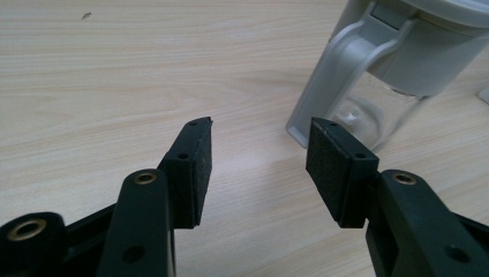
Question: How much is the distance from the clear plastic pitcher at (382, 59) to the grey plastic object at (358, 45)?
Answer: 1.8 cm.

